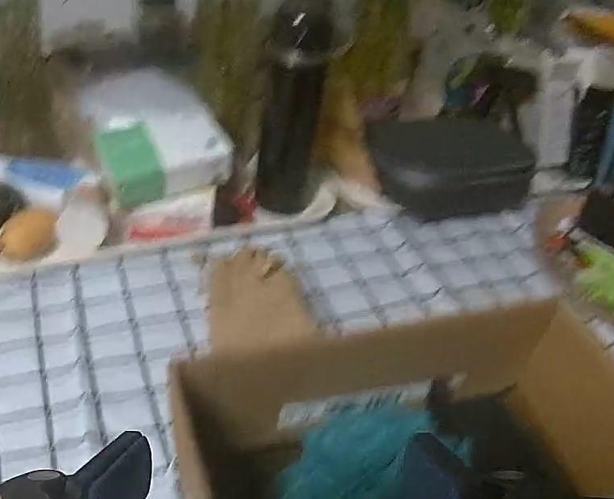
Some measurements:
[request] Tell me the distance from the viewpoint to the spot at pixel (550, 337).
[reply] I'd say 15in.
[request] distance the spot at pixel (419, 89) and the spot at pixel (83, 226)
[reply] It's about 23in.
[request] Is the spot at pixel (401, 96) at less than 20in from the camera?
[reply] no
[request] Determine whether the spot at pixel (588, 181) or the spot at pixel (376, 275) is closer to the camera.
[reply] Going with the spot at pixel (376, 275).
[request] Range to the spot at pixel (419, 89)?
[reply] About 36in from the camera.
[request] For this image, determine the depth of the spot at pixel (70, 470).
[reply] The camera is 16in from the spot at pixel (70, 470).
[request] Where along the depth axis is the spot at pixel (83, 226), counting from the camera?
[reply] Roughly 23in from the viewpoint.
